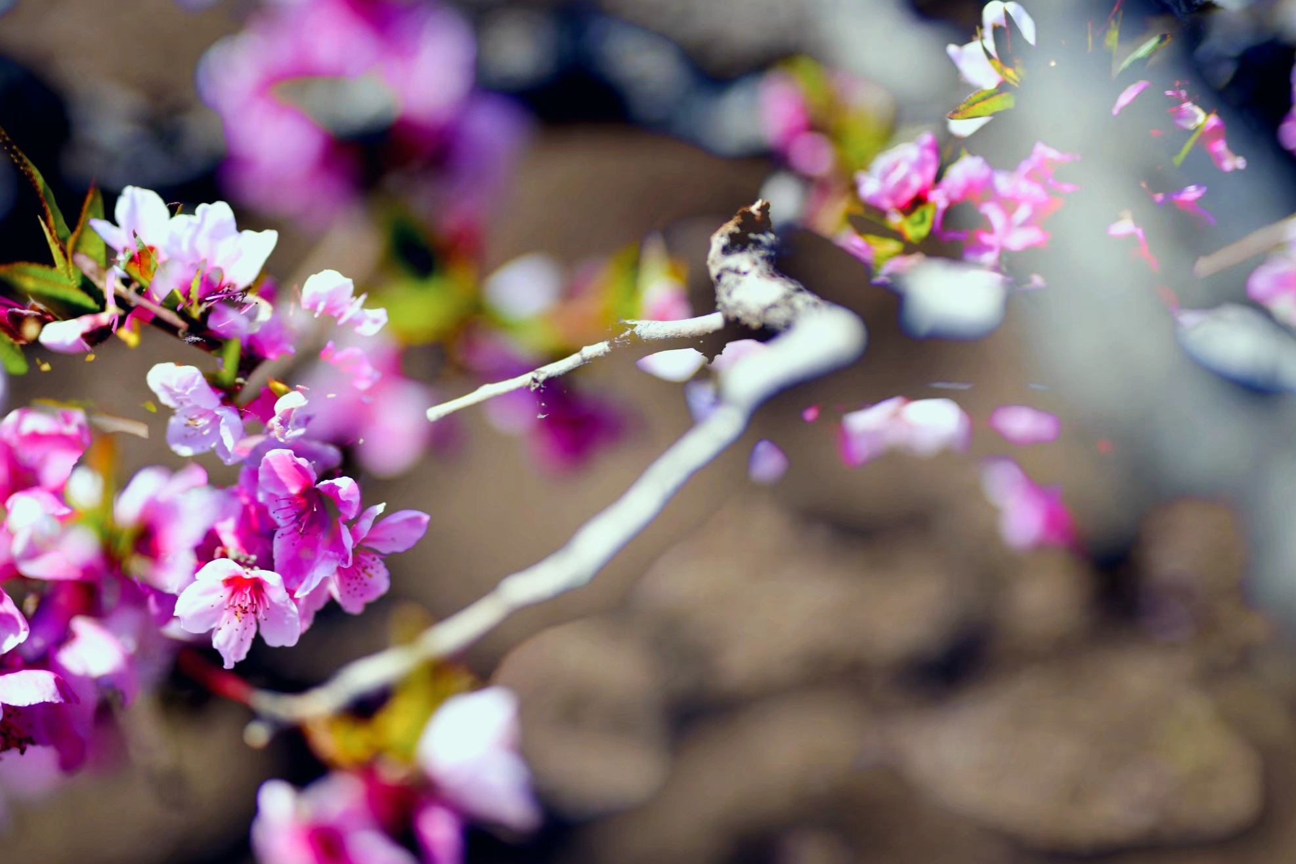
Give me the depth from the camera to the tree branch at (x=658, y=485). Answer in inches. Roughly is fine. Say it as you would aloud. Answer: ten inches
